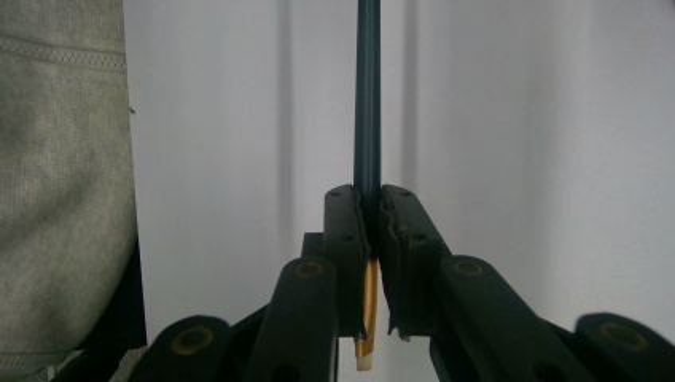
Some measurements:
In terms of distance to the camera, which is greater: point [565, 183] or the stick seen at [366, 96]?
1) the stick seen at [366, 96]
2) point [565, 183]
2
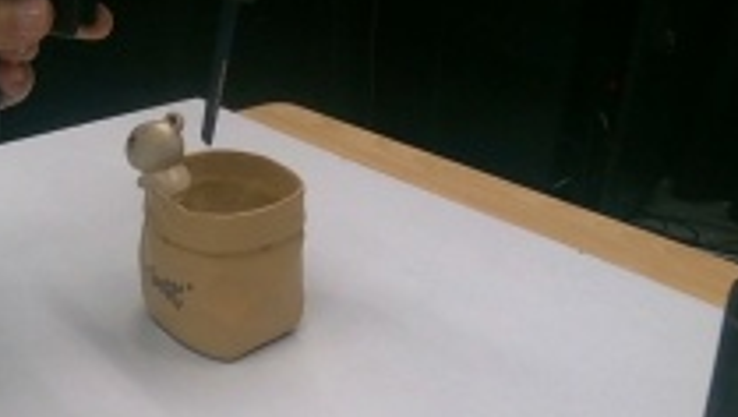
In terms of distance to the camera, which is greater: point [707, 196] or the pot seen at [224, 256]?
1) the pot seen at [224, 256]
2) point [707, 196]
2
